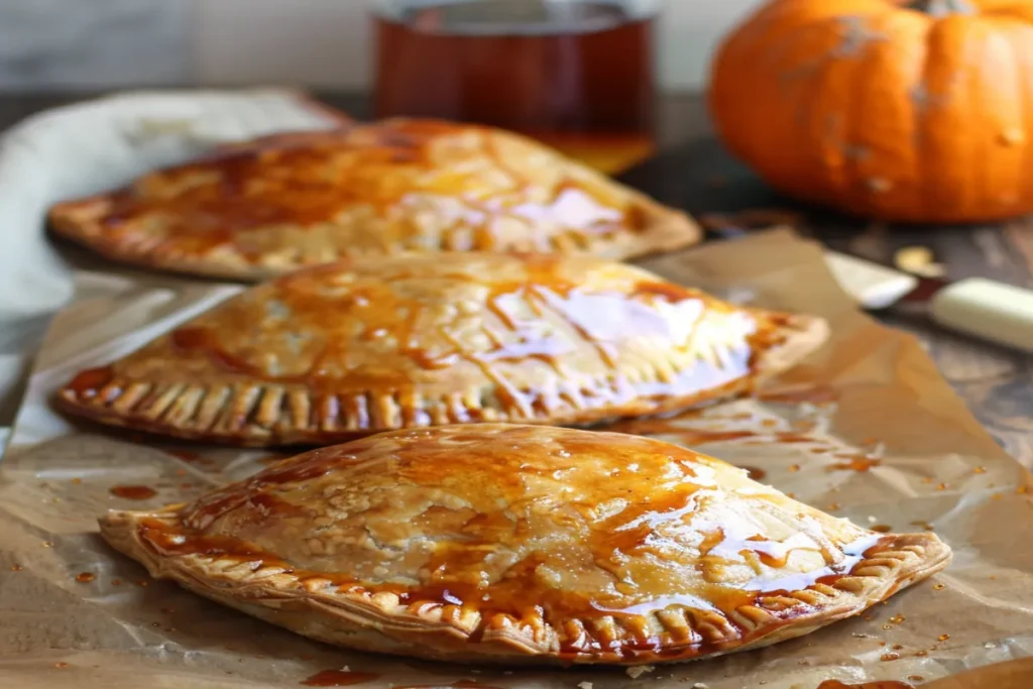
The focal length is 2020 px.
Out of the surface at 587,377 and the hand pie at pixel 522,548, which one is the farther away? The surface at 587,377.
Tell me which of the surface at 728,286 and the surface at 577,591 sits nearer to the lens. The surface at 577,591.
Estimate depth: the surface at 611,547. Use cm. Approximately 41.6 cm.
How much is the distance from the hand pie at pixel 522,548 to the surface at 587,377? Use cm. Approximately 11.5 cm.
